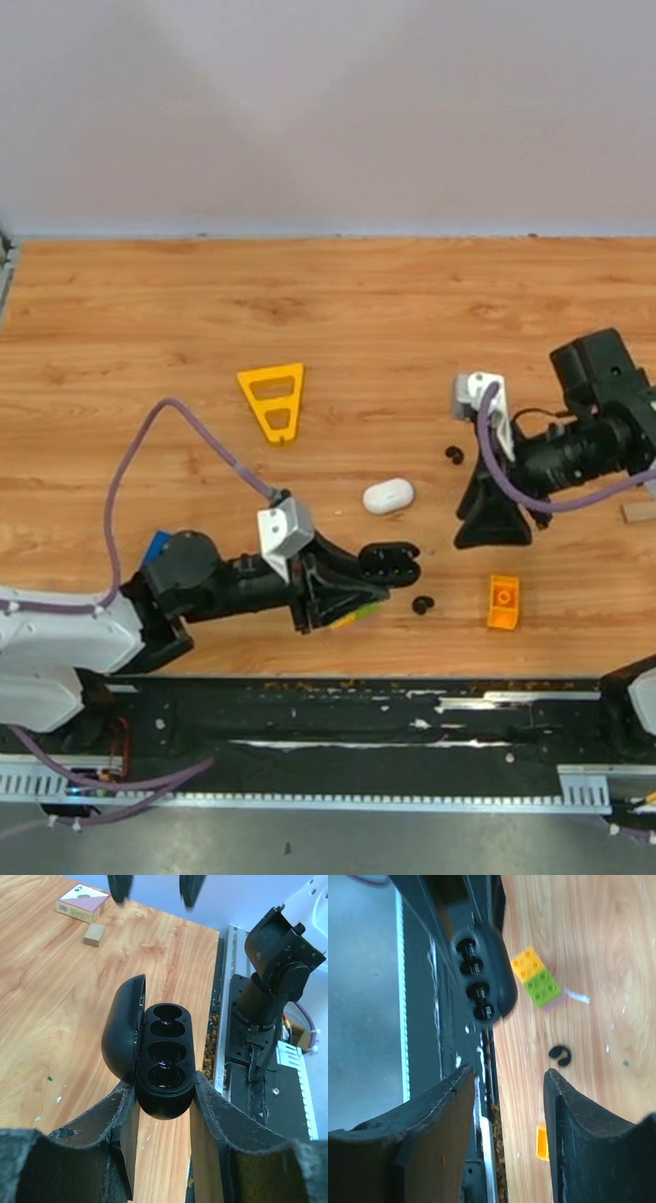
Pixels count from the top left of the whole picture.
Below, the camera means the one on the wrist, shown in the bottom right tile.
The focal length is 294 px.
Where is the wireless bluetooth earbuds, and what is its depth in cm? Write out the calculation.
Pixel: (558, 1052)
Endpoints: (553, 1047), (569, 1062)
Size in pixels = √((569 - 553)² + (1062 - 1047)²) = 22 px
Physical size ≈ 2.6 cm
Depth = focal length × physical size / size in pixels = 294 × 2.6 / 22 = 34.7 cm
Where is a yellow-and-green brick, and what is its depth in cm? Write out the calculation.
Pixel: (538, 977)
Endpoints: (518, 954), (552, 1002)
Size in pixels = √((552 - 518)² + (1002 - 954)²) = 59 px
Physical size ≈ 6.8 cm
Depth = focal length × physical size / size in pixels = 294 × 6.8 / 59 = 33.9 cm
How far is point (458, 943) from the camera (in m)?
0.192
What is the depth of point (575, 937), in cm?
35.3
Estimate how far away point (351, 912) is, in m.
0.482
